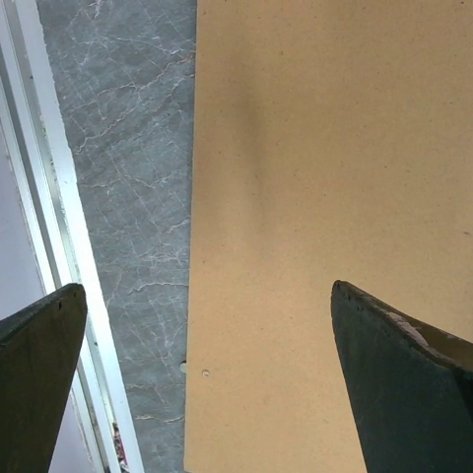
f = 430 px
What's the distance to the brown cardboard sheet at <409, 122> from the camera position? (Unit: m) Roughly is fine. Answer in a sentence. I'd say 0.22 metres.
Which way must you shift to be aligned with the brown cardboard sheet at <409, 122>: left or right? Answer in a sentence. For the brown cardboard sheet at <409, 122>, it's right.
